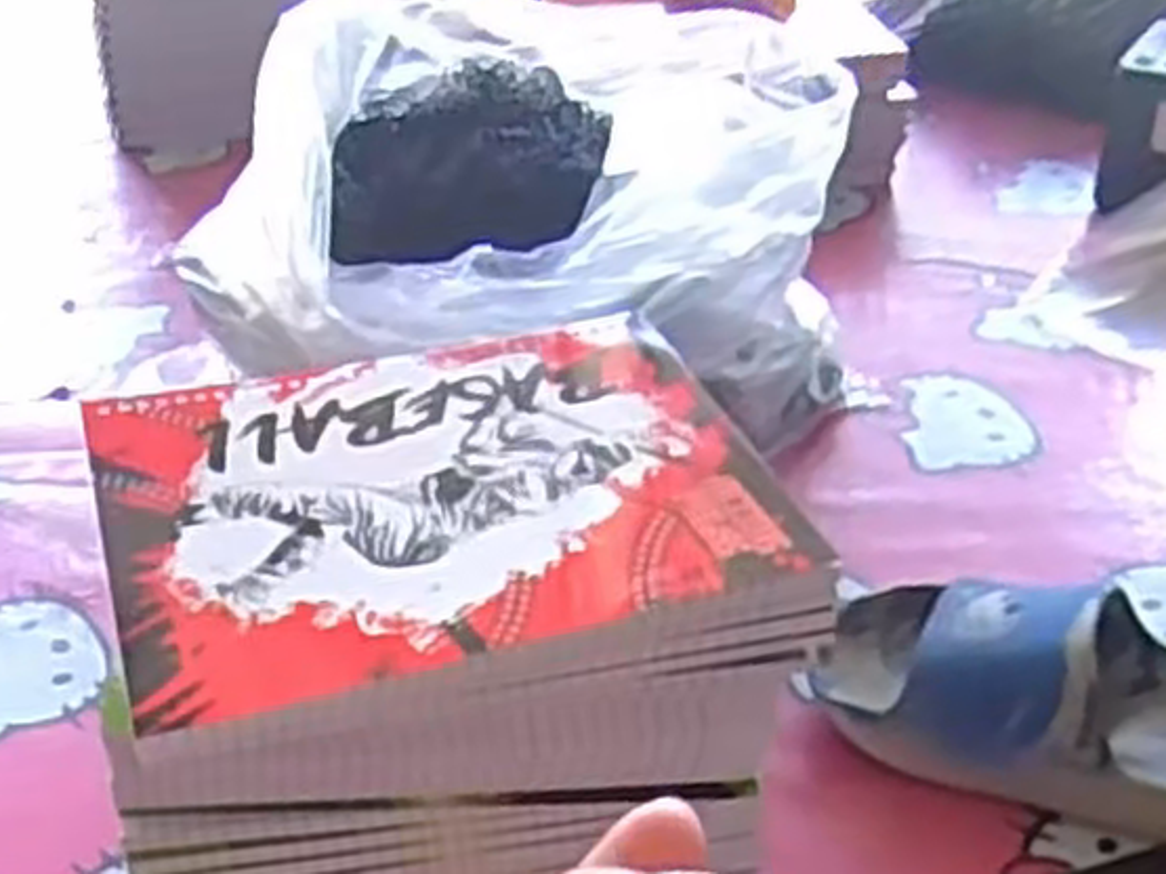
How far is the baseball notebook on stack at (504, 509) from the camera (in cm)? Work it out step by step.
Opposite edges: (117, 642), (815, 527)
True size ≈ 21.6 cm
Size in the image = √((815 − 117)² + (642 − 527)²) = 707 px
Focal length ≈ 1550 px
Distance = focal length × true size / size in the image = 1550 × 21.6 / 707 = 47.4 cm
